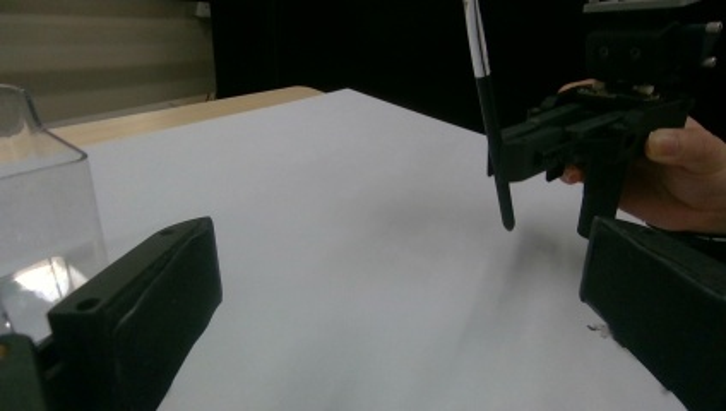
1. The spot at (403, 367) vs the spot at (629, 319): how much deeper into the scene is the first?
4.9 inches
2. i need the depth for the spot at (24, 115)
6.7 inches
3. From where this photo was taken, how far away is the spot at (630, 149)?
8.3 inches
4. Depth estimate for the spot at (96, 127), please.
16.6 inches
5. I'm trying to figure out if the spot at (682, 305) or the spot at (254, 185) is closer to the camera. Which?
The spot at (682, 305)
